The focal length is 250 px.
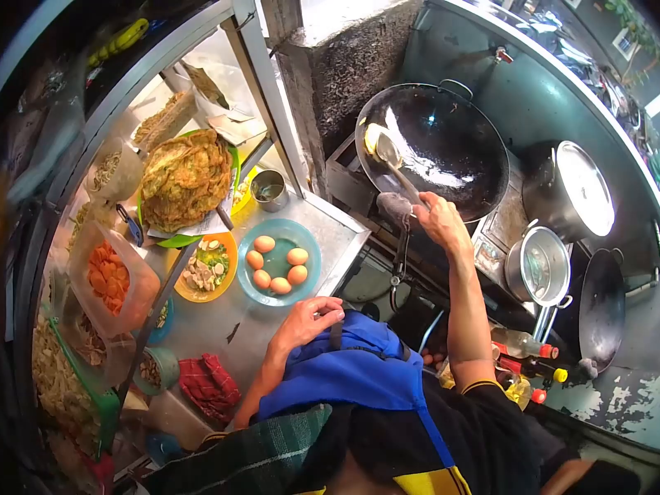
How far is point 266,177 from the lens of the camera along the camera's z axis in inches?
24.77

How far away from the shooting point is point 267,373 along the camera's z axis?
397mm

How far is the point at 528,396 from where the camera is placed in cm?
39.9

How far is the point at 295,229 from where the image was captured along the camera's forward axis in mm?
636

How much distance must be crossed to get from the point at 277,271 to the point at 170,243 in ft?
1.027

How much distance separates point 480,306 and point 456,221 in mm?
143

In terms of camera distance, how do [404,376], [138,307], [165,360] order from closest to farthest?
[404,376], [138,307], [165,360]

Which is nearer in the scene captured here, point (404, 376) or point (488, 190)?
point (404, 376)

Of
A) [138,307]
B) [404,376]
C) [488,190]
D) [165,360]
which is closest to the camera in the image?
[404,376]

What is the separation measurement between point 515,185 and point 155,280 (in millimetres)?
1046

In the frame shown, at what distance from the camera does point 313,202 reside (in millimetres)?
687

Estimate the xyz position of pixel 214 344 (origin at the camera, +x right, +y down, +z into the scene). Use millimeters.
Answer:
(-328, 273, 627)

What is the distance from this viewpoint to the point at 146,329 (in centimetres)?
35.9

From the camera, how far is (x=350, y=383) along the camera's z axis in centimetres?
29.8

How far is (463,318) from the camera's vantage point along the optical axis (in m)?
0.348

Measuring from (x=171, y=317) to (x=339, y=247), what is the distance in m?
0.519

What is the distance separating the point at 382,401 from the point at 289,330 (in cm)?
23.2

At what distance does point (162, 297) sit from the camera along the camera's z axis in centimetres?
36.9

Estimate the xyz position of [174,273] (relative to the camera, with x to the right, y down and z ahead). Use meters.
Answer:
(-0.269, 0.042, 0.378)

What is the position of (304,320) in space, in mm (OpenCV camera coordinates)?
(-46, 131, 441)

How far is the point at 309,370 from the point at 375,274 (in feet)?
3.446

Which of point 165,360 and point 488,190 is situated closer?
point 165,360

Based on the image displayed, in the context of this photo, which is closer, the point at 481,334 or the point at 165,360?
the point at 481,334
